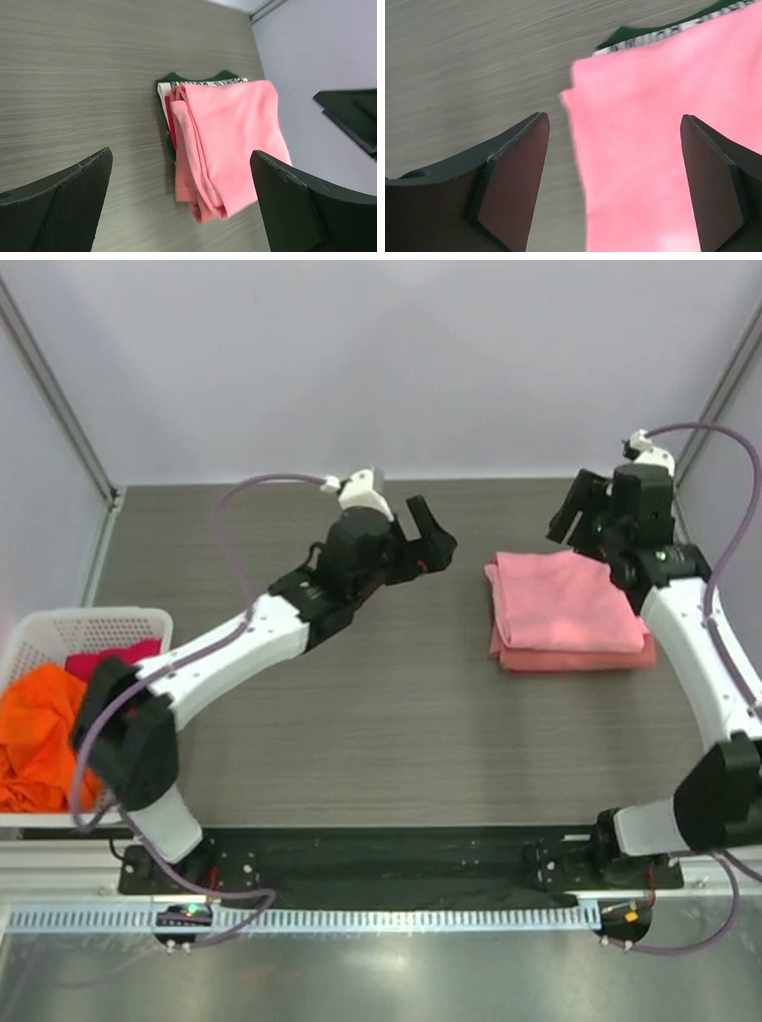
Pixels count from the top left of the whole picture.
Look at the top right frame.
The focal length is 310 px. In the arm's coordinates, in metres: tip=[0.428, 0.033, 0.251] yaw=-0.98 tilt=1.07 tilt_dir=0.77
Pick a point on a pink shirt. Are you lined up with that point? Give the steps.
Pink shirt: pixel (737, 97)
Spot straight below the gripper: (668, 131)
Error right in the picture ≈ 0.065 m
Error up in the picture ≈ 0.031 m
Picture right, in the arm's axes = (cos(yaw), sin(yaw)) = (cos(-0.98), sin(-0.98)) = (0.557, -0.830)
Picture up, in the arm's axes = (-sin(yaw), cos(yaw)) = (0.830, 0.557)
Move = error right × picture right + error up × picture up = 0.065 × (0.557, -0.830) + 0.031 × (0.830, 0.557) = (0.062, -0.037) m
New position = tip + move = (0.428, 0.033) + (0.062, -0.037) = (0.490, -0.004) m
Length of the move = √(0.062² + (-0.037)²) = 0.072 m
Lined up (within 0.02 m)? 0.072 ≥ 0.02, so no
